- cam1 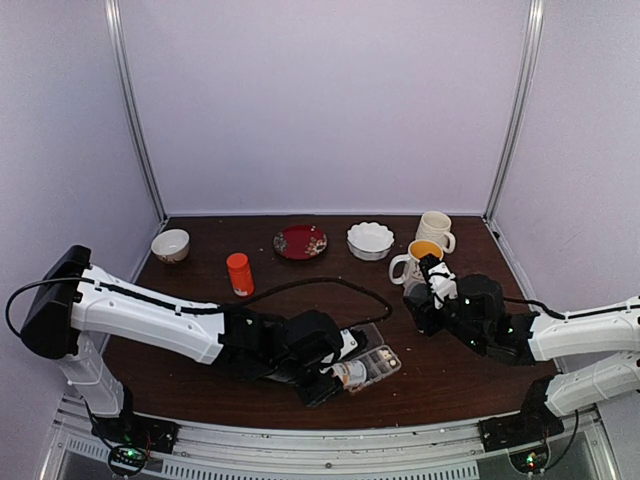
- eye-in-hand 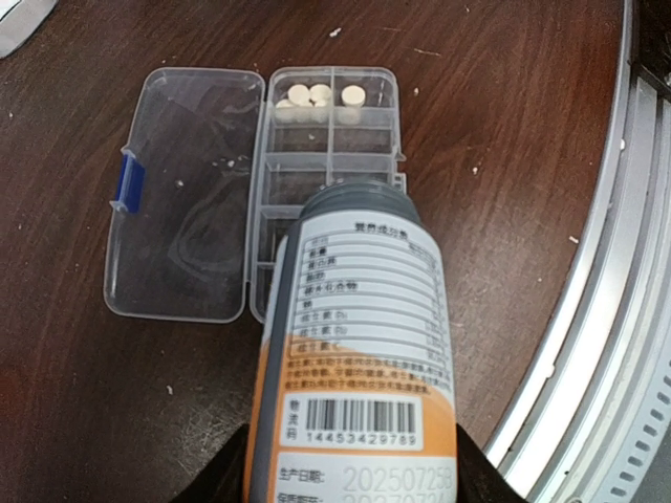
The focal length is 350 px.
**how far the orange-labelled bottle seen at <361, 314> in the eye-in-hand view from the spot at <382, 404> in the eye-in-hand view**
19mm

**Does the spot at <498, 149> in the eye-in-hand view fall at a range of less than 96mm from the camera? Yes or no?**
no

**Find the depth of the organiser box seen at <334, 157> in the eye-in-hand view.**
157mm

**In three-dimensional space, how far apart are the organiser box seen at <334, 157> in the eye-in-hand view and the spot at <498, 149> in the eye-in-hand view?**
91mm

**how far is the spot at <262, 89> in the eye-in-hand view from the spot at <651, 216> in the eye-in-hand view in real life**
250mm

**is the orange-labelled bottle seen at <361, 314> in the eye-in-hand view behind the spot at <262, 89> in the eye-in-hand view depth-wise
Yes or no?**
no

